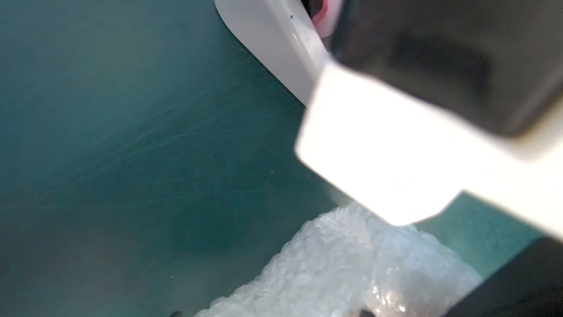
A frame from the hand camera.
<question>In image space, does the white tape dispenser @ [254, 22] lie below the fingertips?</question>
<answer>No.</answer>
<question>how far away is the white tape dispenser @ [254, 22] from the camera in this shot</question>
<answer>142 mm.</answer>
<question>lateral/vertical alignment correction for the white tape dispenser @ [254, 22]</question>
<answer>Left 10 mm, then up 86 mm.</answer>
